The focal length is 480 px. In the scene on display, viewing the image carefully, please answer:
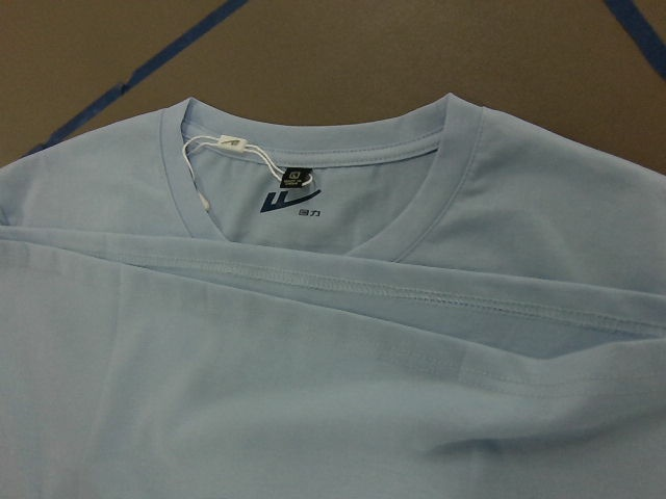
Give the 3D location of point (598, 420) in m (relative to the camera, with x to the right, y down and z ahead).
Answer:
(0.117, 0.077, 0.213)

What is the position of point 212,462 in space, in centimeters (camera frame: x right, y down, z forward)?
(-7.0, 12.3, 27.6)

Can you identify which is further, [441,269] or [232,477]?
[232,477]

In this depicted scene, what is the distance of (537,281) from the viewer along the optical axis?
0.230 metres

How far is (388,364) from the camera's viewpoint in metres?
0.251

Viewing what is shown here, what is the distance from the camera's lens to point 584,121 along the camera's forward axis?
23.4cm

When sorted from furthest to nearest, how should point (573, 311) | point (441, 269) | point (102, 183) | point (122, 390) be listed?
point (102, 183)
point (122, 390)
point (441, 269)
point (573, 311)

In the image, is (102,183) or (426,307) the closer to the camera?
(426,307)

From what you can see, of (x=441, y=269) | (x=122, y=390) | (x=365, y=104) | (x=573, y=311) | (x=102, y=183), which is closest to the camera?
(x=573, y=311)

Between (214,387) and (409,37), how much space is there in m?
0.227

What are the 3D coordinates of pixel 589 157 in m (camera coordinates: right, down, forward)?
(0.120, -0.043, 0.226)

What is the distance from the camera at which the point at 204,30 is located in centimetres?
31.0

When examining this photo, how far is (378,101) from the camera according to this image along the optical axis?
26.8 centimetres

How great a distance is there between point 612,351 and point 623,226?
0.191ft

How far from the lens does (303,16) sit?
28.9 cm

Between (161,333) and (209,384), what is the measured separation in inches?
1.77

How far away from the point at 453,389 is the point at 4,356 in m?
0.306

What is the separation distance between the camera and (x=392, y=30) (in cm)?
27.0

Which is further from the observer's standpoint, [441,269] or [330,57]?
[330,57]

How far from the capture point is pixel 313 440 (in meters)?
0.259

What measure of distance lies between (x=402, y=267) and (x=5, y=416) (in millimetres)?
293

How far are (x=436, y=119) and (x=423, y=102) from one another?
0.014 m

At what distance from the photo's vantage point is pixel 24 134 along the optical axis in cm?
35.4
